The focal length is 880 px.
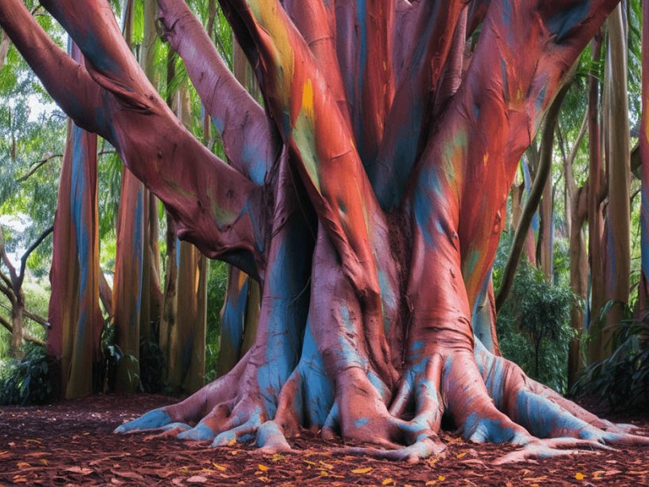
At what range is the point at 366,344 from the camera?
16.8ft

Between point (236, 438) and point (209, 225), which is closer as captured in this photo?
point (236, 438)

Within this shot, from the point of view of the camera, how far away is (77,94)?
619 cm

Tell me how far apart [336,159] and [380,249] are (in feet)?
2.28

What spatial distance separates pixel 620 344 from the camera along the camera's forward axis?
7.98 metres

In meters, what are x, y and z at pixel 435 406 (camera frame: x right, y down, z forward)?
(0.60, 0.87, 4.71)

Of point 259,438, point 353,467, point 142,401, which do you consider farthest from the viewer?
point 142,401

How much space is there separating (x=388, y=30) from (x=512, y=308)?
26.3 feet

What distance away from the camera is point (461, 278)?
5.41 meters

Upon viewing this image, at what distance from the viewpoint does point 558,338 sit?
42.8ft

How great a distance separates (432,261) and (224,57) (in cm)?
1139

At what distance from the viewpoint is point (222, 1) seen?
4656mm

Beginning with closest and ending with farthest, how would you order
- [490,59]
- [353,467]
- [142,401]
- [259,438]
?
[353,467] < [259,438] < [490,59] < [142,401]

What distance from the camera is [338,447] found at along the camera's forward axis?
168 inches

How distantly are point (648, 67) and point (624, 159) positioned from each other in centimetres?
125

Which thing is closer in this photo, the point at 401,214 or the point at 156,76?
the point at 401,214

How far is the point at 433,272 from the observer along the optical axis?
5.27 metres

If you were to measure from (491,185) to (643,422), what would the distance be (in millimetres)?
2439

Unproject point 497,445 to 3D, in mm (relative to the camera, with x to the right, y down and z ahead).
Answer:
(868, 1012, 4385)

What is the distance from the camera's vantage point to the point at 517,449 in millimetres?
4168

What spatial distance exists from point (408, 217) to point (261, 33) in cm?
165

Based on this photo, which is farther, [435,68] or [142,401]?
[142,401]

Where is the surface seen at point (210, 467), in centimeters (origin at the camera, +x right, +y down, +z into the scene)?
(-46, 91, 358)
